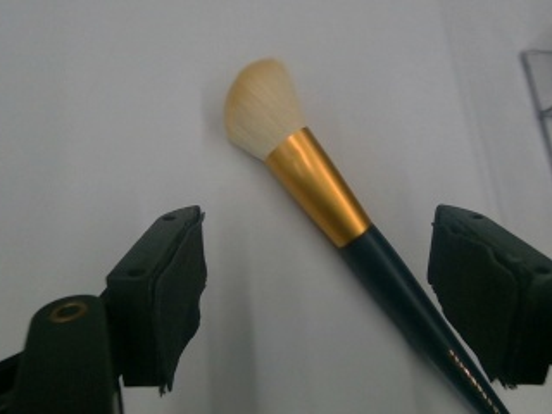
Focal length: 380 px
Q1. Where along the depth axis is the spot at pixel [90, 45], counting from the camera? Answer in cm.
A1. Looks like 15.8 cm.

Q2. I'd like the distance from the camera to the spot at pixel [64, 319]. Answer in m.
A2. I'd say 0.064 m.

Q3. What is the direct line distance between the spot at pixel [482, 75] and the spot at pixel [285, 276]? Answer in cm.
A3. Estimated: 15.3 cm.

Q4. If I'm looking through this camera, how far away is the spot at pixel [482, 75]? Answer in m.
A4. The camera is 0.198 m from the spot at pixel [482, 75].

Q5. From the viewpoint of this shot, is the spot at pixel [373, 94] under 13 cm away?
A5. no

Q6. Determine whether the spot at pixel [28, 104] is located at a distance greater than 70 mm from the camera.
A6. yes

